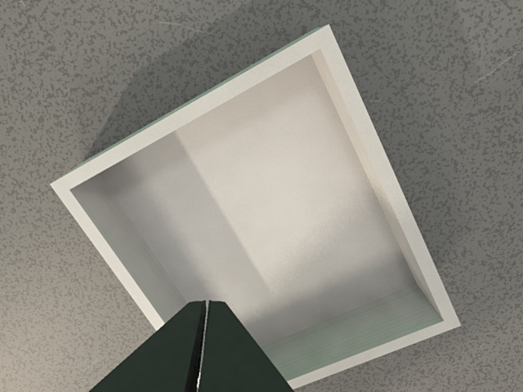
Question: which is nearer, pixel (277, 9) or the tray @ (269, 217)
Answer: Pixel (277, 9) is nearer the lens.

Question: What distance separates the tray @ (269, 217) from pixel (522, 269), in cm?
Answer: Approximately 13.5 cm.

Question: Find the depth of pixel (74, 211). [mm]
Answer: That's 164 mm.

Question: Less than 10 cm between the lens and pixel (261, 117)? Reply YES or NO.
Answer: NO

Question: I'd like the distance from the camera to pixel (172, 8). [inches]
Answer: Close to 6.7 in.

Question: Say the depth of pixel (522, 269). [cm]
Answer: Close to 21.9 cm.

